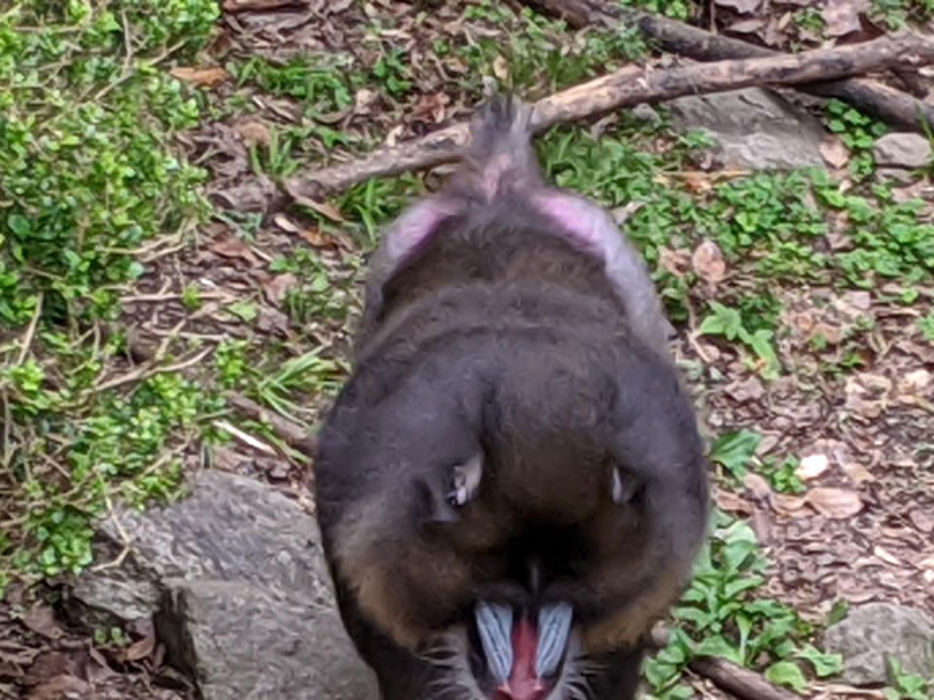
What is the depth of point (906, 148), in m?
8.664
